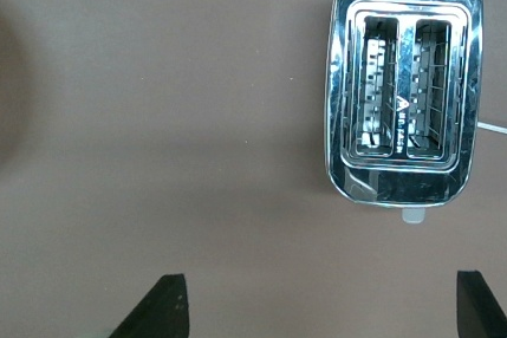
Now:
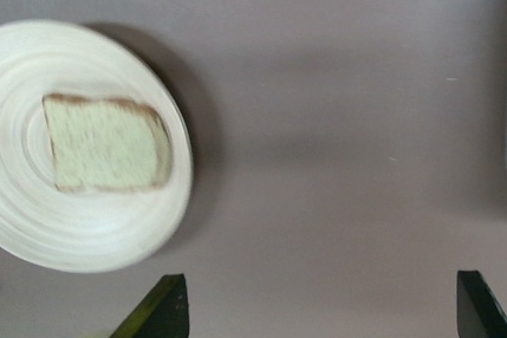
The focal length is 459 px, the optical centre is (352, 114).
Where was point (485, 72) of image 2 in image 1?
[316, 74]
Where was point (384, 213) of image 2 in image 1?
[239, 187]
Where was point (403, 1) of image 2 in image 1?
[255, 18]
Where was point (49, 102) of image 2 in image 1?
out of view
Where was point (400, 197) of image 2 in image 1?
[251, 173]
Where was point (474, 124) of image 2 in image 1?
[309, 114]
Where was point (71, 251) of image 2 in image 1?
out of view
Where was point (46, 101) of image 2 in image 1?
out of view
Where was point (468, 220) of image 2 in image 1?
[305, 192]
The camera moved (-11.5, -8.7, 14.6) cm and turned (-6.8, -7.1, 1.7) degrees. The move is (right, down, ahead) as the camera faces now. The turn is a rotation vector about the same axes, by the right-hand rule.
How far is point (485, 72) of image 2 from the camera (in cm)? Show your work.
Same point in image 1: (316, 74)
Lens distortion: small
Without the rotation = (316, 74) rotated by (6.8, 7.1, -1.7) degrees = (371, 19)
Disparity in x = 371 − 485 = -114 px
Pixels from centre = 371 − 352 = 19 px
Depth = (focal length × move right − pixels from centre × move ahead) ÷ disparity = (459 × (-11.5) − 19 × 14.6) ÷ (-114) = (-5278.5 − 277.4) ÷ (-114) = -5555.9 ÷ (-114) = 48.7 cm
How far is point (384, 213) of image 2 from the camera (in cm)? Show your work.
Same point in image 1: (239, 187)
Lens distortion: small
Without the rotation = (239, 187) rotated by (6.8, 7.1, -1.7) degrees = (300, 133)
Disparity in x = 300 − 384 = -84 px
Pixels from centre = 300 − 352 = -52 px
Depth = (focal length × move right − pixels from centre × move ahead) ÷ disparity = (459 × (-11.5) − (-52) × 14.6) ÷ (-84) = (-5278.5 − (-759.2)) ÷ (-84) = -4519.3 ÷ (-84) = 53.8 cm
